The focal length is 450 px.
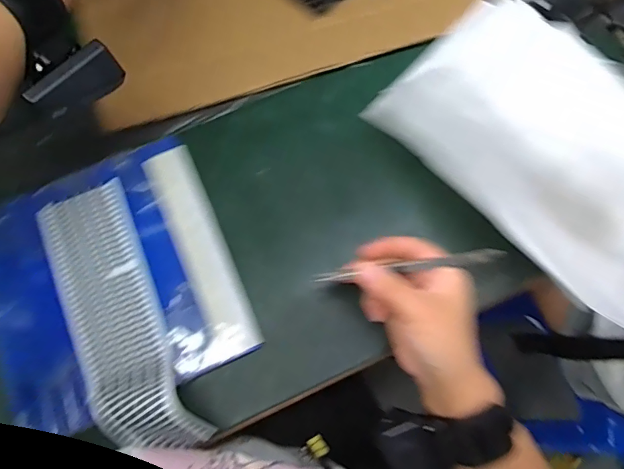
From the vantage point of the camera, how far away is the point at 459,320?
1.056 ft

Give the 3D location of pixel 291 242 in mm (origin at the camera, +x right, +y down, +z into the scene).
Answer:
(-18, 7, 397)

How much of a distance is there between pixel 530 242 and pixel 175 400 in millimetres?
305

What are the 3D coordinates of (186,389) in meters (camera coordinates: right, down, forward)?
(-0.101, 0.124, 0.358)

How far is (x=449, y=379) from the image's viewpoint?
12.57 inches

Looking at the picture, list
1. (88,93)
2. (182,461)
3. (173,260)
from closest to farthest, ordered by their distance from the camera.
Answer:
(182,461)
(88,93)
(173,260)

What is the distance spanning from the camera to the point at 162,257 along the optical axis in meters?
0.40

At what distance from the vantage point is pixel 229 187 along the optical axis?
40.7 centimetres

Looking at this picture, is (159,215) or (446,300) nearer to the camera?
(446,300)

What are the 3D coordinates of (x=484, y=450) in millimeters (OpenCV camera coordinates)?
(120, 150, 310)

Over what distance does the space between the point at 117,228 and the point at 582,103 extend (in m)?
0.46

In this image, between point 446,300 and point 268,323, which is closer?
point 446,300

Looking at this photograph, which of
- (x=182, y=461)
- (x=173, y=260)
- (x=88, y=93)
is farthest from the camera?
(x=173, y=260)

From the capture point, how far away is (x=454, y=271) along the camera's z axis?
325 mm

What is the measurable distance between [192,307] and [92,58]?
0.21m

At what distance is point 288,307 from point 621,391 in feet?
1.58

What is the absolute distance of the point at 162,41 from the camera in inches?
18.61

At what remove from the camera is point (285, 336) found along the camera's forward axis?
0.38m

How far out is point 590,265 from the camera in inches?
13.77

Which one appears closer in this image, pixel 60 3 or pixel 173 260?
pixel 60 3

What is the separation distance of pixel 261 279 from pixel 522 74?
31.6 cm

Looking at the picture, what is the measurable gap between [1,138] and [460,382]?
1.215ft

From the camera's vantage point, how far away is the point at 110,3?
49.8 centimetres
